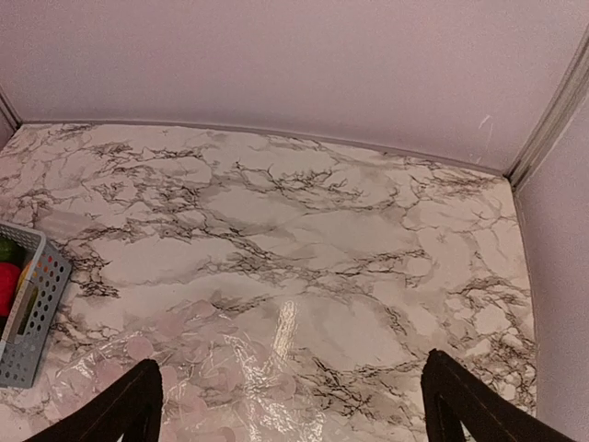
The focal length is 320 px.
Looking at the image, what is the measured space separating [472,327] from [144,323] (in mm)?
403

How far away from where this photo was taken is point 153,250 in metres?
0.402

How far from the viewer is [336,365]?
319 millimetres

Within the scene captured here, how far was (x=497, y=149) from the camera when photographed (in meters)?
0.456

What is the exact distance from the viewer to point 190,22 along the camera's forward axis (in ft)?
1.299

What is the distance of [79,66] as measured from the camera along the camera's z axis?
0.481 m

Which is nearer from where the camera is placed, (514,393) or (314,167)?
(514,393)

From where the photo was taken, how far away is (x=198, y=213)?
0.434 metres

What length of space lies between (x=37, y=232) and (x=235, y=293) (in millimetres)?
271

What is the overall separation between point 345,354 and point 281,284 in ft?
0.366

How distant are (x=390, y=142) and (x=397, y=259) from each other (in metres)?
0.221

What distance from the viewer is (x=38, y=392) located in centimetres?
28.1

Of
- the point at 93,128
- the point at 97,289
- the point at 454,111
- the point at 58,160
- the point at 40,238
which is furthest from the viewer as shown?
the point at 93,128

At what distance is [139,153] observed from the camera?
0.507 metres

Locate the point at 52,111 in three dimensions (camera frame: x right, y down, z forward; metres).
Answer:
(-0.567, -0.258, 0.594)

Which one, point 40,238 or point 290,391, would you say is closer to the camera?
point 290,391

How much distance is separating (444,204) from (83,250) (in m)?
0.541

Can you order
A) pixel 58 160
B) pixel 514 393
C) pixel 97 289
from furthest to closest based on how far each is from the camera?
1. pixel 58 160
2. pixel 97 289
3. pixel 514 393

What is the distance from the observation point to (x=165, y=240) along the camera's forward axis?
409 millimetres

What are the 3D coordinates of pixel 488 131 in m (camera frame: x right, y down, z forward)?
(0.329, -0.143, 0.434)

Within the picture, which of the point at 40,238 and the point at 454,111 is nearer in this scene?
the point at 40,238

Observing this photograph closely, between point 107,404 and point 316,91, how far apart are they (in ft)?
1.571

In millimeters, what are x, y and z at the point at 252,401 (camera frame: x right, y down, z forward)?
(-36, 194, 297)
